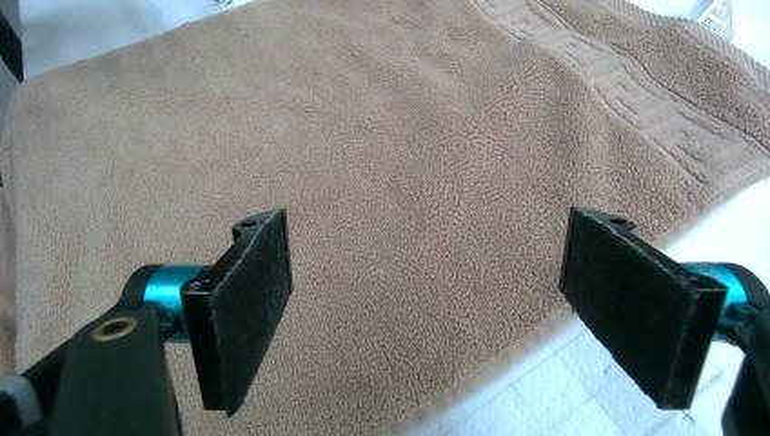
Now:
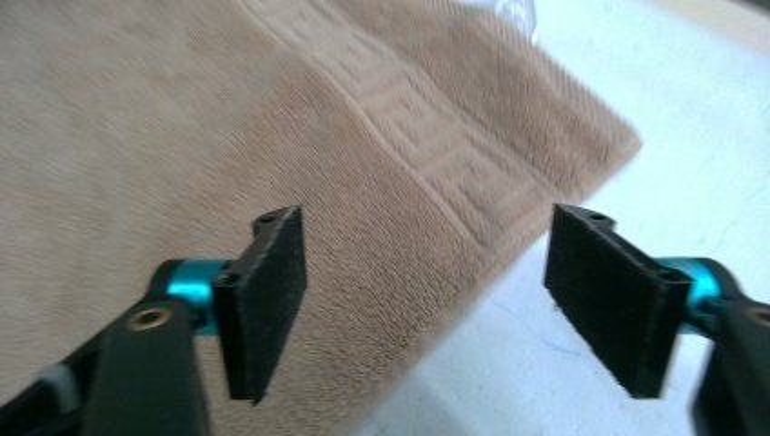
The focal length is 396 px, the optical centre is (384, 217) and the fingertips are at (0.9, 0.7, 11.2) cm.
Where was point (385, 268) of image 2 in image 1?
[624, 190]
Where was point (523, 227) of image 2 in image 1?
[739, 174]
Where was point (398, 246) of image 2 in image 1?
[637, 175]
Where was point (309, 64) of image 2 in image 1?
[545, 51]
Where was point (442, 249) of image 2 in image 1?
[672, 182]
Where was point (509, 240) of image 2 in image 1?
[729, 181]
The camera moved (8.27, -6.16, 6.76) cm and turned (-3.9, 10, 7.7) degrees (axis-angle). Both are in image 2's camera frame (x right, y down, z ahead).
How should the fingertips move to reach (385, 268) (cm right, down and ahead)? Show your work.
Match in image 1: (624, 190)
Lens distortion: small
Without the rotation = (624, 190) rotated by (3.9, -10, -7.7) degrees = (533, 141)
Parallax in x = 533 - 385 = 148 px
Pixels from centre = 533 - 384 = 149 px
Depth = (focal length * move right - pixels from centre * move ahead) / parallax = (396 * 8.27 - 149 * 6.76) / 148 = (3274.92 - 1007.24) / 148 = 2267.68 / 148 = 15.3 cm
Right of the camera = (x - centre x) * depth / focal length = (385 - 384) * 15.3 / 396 = 0.0 cm
Down from the camera = (y - centre y) * depth / focal length = (268 - 217) * 15.3 / 396 = 2.0 cm
From the fingertips = (right, down, depth) - fingertips = (0.0, 2.0, 15.3) - (0.9, 0.7, 11.2) = (-0.9, 1.3, 4.1) cm
Between the fingers? no
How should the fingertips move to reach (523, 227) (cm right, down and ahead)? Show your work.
Match in image 1: (739, 174)
Lens distortion: small
Without the rotation = (739, 174) rotated by (3.9, -10, -7.7) degrees = (625, 116)
Parallax in y = 116 - 227 = -111 px
Pixels from centre = 116 - 217 = -101 px
Depth = (focal length * move down - pixels from centre * move ahead) / parallax = (396 * (-6.16) - (-101) * 6.76) / (-111) = (-2439.36 - (-682.76)) / (-111) = -1756.6 / (-111) = 15.8 cm
Right of the camera = (x - centre x) * depth / focal length = (523 - 384) * 15.8 / 396 = 5.5 cm
Down from the camera = (y - centre y) * depth / focal length = (227 - 217) * 15.8 / 396 = 0.4 cm
From the fingertips = (right, down, depth) - fingertips = (5.5, 0.4, 15.8) - (0.9, 0.7, 11.2) = (4.6, -0.3, 4.6) cm
Between the fingers? no
